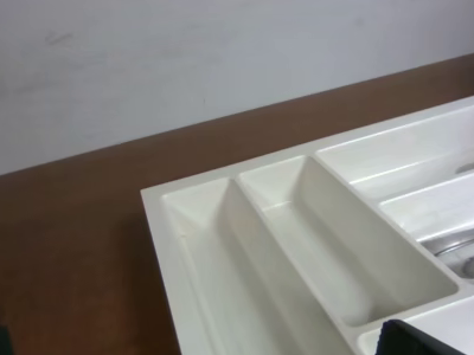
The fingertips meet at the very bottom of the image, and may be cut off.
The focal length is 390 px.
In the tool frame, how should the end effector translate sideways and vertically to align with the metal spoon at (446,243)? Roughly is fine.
21 centimeters to the right and 9 centimeters down
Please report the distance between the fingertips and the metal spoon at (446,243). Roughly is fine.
30 centimeters
